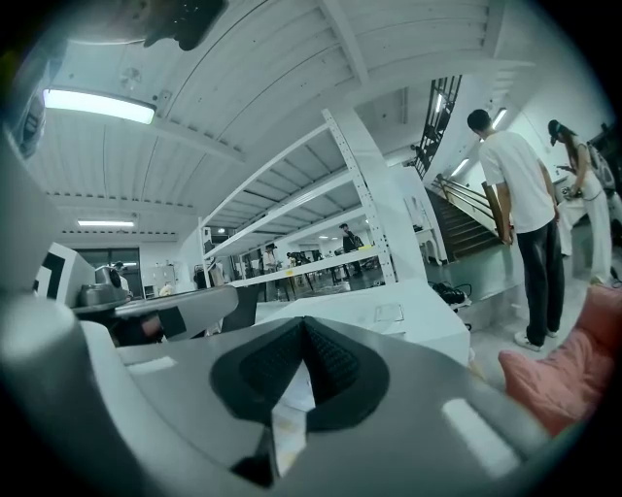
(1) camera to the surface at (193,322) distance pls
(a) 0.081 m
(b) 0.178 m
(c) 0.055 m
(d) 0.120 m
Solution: (a) 0.081 m
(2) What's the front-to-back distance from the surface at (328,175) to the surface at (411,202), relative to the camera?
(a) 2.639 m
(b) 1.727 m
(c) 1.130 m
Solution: (c) 1.130 m
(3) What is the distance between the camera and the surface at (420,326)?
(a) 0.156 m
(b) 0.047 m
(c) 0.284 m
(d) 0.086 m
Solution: (a) 0.156 m
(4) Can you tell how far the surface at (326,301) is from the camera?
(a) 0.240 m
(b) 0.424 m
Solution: (b) 0.424 m
